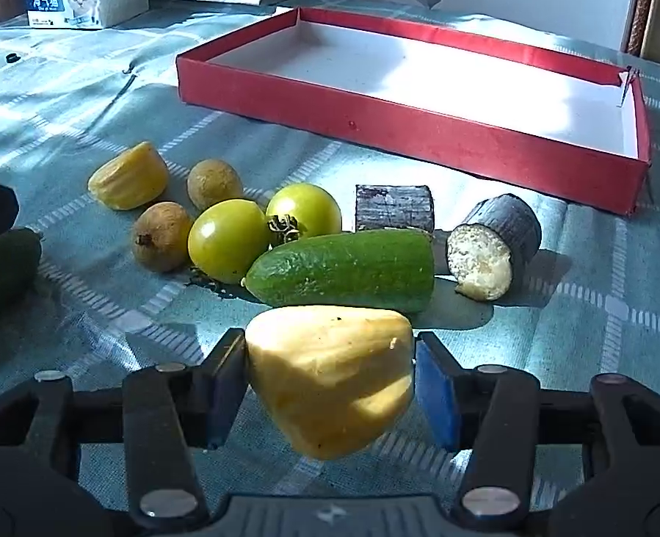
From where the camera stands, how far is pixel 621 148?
1.124ft

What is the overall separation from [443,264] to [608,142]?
20.1cm

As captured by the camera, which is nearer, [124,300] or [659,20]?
[124,300]

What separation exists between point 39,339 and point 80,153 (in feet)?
0.516

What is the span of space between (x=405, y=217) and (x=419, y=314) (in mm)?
41

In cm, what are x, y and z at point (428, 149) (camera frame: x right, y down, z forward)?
(5.7, -6.8, 30.8)

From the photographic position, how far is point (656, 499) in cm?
5.4

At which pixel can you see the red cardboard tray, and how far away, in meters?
(410, 133), 0.307 meters

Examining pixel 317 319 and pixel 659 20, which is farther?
pixel 659 20

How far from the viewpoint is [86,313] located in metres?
0.212

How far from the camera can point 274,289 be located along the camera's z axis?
0.209m

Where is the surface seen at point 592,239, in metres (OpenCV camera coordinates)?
(0.137, -0.013, 0.265)

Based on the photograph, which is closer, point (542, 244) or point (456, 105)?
point (542, 244)

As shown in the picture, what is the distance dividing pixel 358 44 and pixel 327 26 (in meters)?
0.038

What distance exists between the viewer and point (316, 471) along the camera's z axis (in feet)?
0.546

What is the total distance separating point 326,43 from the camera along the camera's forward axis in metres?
0.471

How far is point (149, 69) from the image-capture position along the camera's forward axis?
1.402ft

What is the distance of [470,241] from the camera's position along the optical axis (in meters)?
0.222
